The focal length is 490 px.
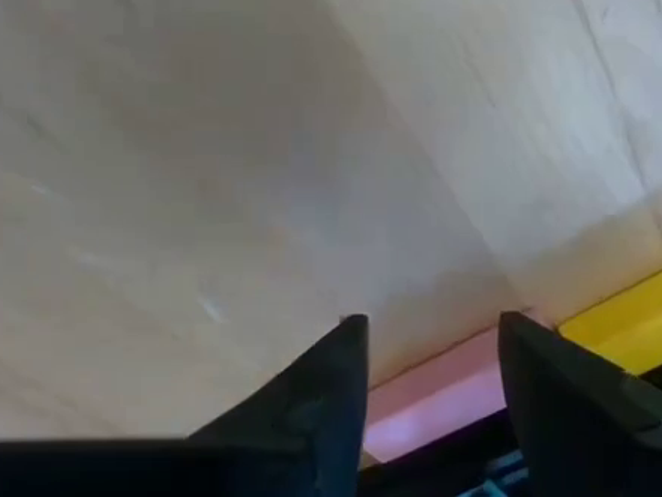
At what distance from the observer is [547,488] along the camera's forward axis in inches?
3.04

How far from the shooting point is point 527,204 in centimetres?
13.9

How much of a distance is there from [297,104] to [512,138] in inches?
2.26

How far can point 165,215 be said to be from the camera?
0.460 ft

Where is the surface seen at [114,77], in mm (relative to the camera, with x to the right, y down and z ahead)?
(-49, -39, 119)

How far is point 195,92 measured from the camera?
121 mm

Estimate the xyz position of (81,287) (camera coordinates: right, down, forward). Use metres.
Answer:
(-0.073, 0.012, 0.153)

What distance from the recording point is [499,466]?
172 millimetres

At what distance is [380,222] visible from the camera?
0.142 m

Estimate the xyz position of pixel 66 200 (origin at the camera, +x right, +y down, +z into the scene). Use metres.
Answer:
(-0.069, -0.013, 0.137)

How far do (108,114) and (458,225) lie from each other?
0.097 metres

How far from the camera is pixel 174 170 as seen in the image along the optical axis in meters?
0.132

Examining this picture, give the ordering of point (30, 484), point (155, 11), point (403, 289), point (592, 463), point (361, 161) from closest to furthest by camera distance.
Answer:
point (30, 484) → point (592, 463) → point (155, 11) → point (361, 161) → point (403, 289)

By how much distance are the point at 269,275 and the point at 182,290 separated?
2.7cm

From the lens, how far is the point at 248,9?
0.111 metres

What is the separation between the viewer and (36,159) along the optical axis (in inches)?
5.15

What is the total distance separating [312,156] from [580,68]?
7.2 cm

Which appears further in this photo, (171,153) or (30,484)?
(171,153)

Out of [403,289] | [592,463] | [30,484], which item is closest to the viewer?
[30,484]

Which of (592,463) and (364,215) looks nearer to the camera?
(592,463)

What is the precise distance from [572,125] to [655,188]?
1.47 inches

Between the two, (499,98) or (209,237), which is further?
(209,237)

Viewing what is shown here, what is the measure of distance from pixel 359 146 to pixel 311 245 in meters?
0.034
